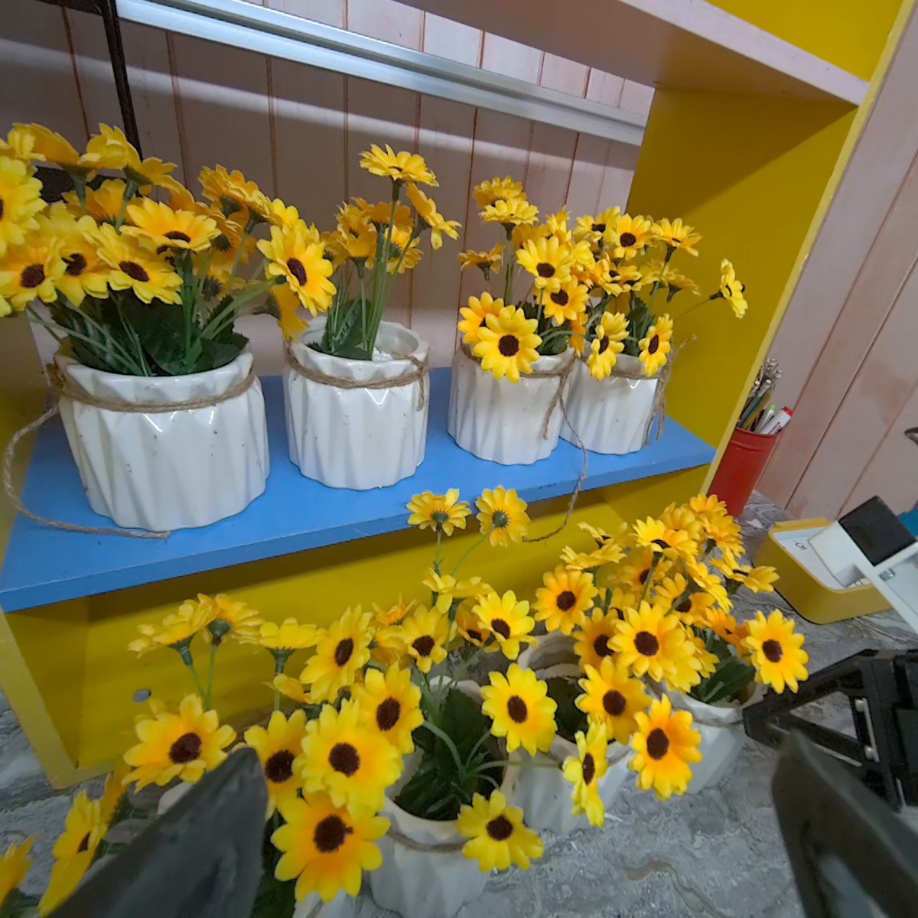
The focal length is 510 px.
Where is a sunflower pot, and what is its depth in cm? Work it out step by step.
Position in the image: (172, 470)
Opposite edges: (162, 377), (165, 530)
Span in pixels = √((165 - 162)² + (530 - 377)²) = 153 px
True span ≈ 7.6 cm
Depth = focal length × true span / span in pixels = 510 × 7.6 / 153 = 25.3 cm
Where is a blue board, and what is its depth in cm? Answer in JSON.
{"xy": [60, 565], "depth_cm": 24.1}
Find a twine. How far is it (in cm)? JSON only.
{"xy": [60, 384], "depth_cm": 24.4}
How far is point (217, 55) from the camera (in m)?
0.437
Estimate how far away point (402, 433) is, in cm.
32.1
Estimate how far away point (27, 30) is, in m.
0.378
